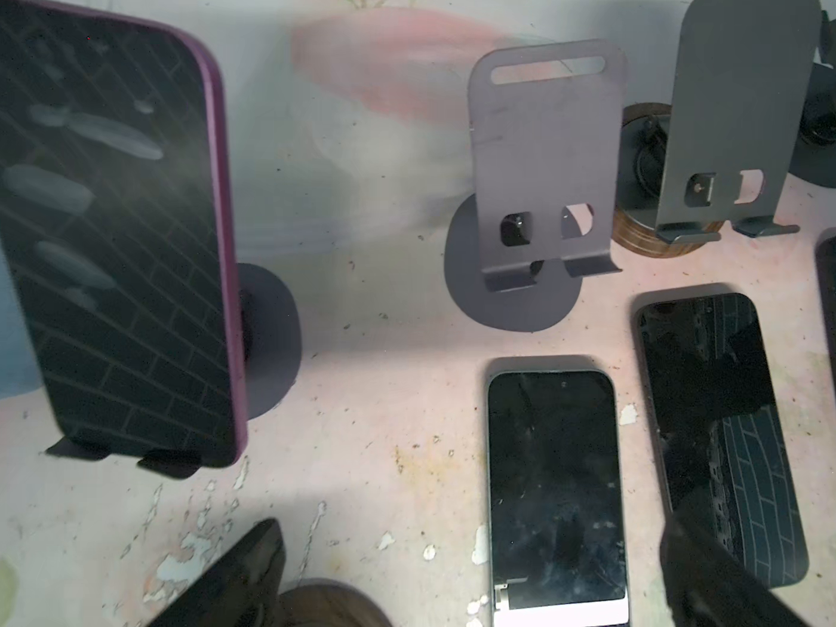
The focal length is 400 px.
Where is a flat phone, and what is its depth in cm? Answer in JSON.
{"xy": [556, 487], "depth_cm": 21.5}
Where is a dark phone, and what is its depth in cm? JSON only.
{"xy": [91, 221], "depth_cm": 12.4}
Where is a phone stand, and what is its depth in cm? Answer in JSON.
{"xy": [268, 338], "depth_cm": 22.3}
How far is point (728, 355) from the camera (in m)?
0.230
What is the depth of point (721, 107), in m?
0.182
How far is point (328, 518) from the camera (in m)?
0.211
